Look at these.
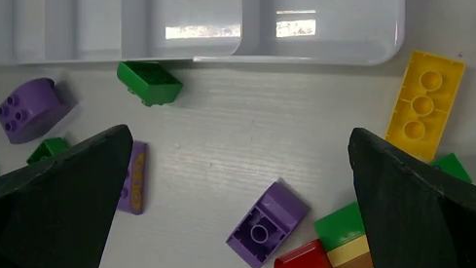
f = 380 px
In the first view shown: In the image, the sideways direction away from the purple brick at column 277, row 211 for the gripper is left.
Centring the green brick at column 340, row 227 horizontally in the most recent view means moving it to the left.
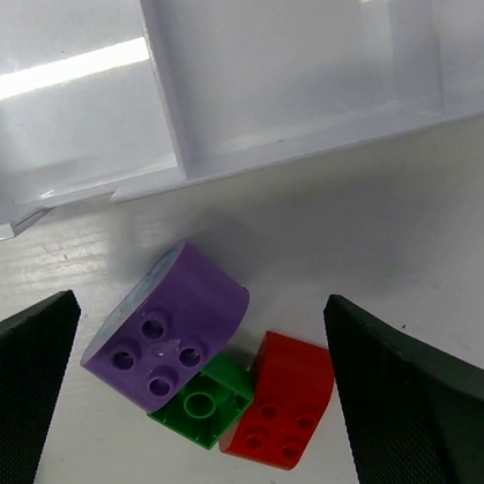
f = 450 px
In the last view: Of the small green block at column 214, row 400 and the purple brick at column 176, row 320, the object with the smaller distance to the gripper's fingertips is the purple brick.
